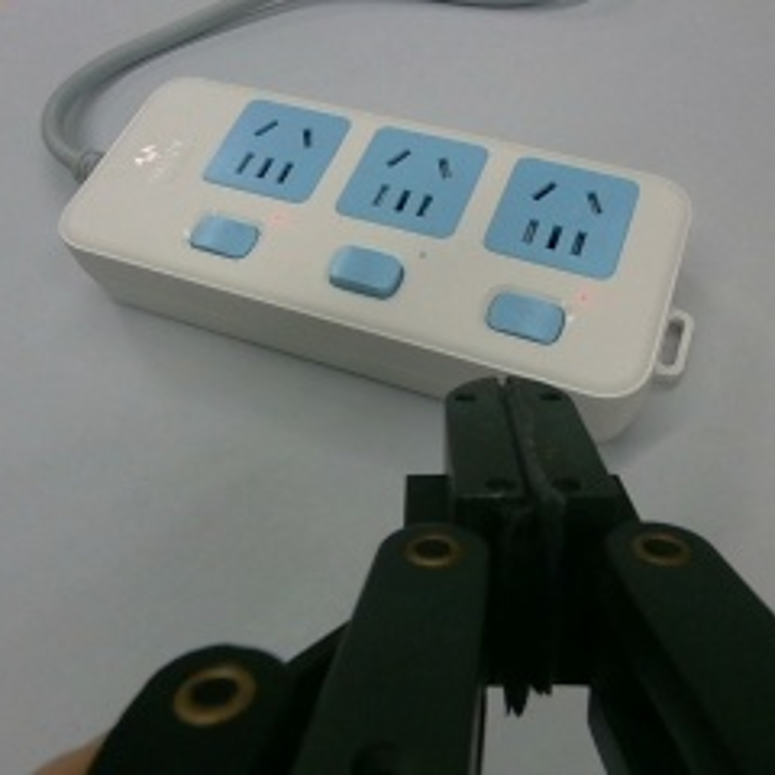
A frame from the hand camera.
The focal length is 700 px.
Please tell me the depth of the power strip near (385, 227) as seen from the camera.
Estimated at 7 inches.
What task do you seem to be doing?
I seem to be reaching toward a power strip with a closed gripper, perhaps to press one of its switches.
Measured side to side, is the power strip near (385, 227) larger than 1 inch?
Yes
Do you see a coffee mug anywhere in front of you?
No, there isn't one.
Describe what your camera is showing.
A black gripper with its jaws closed is in front of a white power strip with three blue outlets, three blue switches and a grey cord, on a plain light grey surface.
